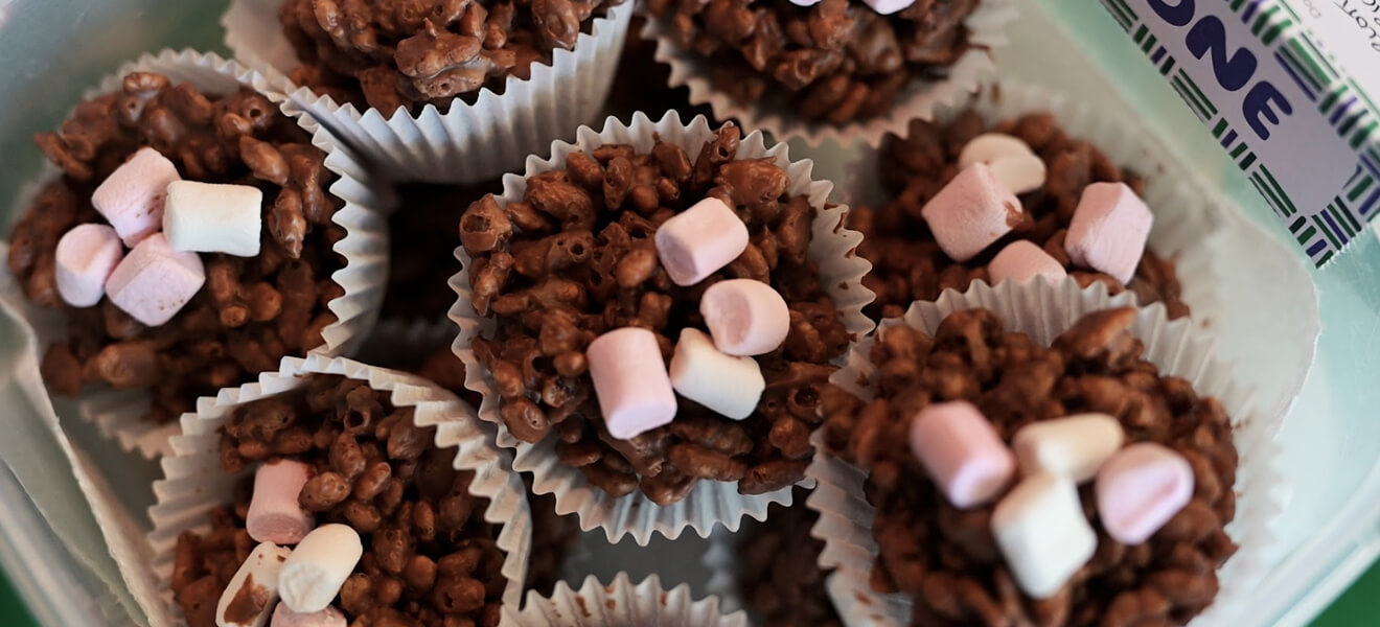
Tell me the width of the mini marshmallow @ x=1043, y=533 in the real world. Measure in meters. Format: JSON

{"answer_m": 0.012}

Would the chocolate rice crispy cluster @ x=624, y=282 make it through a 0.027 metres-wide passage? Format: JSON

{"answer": false}

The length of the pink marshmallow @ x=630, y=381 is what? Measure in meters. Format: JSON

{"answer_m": 0.015}

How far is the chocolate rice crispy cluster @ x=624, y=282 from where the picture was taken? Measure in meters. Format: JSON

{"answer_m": 0.195}

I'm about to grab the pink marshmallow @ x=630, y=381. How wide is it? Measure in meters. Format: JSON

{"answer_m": 0.010}

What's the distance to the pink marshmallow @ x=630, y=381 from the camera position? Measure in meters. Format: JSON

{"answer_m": 0.188}

